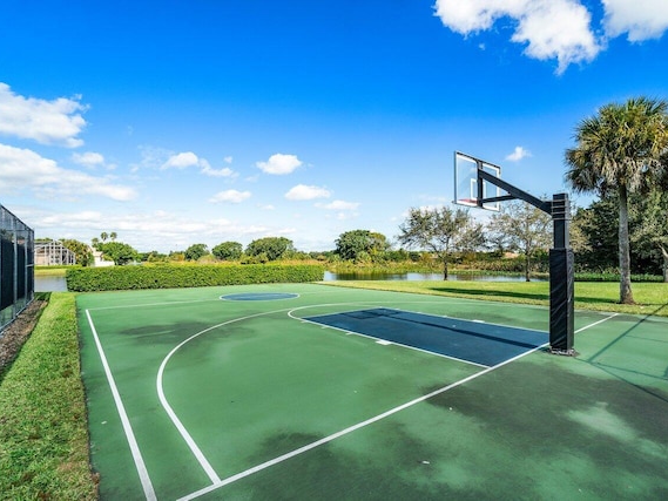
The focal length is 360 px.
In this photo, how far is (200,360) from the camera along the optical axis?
7706mm

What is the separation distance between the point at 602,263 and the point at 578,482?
39850 millimetres

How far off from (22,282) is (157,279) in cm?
1042

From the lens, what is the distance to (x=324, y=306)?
1570cm

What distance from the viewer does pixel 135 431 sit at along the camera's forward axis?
4.65m

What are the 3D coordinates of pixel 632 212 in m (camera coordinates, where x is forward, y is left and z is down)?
(27.01, -22.65, -2.84)

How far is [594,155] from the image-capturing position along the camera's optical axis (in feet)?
44.1

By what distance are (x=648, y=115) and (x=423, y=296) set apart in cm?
1206

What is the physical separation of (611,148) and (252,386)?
15003 mm

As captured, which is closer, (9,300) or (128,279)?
(9,300)

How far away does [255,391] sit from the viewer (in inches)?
233

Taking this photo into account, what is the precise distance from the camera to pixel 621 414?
4.78 meters

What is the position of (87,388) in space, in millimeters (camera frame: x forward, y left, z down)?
(6208, 4115, 2320)

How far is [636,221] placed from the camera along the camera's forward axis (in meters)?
27.2

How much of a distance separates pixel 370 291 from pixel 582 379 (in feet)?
56.0

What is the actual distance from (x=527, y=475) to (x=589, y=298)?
1621 centimetres

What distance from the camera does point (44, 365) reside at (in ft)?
23.8

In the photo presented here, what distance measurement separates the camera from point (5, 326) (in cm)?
1054

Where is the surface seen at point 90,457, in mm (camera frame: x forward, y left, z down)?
(4062, 2655, 2264)

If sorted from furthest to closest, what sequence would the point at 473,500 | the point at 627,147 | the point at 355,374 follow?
the point at 627,147 → the point at 355,374 → the point at 473,500

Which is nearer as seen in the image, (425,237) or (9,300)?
(9,300)

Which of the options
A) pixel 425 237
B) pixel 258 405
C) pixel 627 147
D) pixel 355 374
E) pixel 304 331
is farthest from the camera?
pixel 425 237

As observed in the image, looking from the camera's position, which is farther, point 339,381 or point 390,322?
point 390,322
